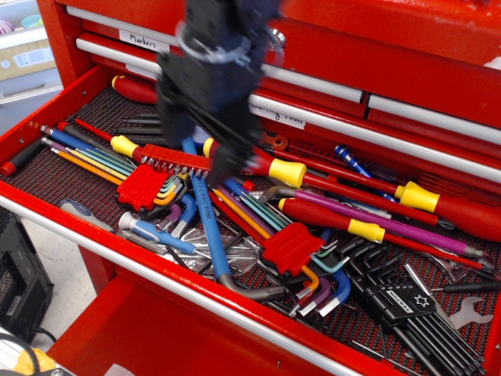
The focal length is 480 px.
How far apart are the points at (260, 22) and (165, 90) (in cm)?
9.5
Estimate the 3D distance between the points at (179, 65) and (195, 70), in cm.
4.5
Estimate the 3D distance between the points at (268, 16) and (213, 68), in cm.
4.1
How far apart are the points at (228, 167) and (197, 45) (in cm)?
7.8
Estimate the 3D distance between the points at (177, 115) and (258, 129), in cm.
7.9
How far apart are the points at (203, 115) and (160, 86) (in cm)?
4.9
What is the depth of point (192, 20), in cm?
25.4
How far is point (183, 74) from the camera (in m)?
0.290
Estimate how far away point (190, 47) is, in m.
0.260
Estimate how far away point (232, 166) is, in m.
0.304
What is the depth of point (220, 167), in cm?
30.6
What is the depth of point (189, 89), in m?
0.293
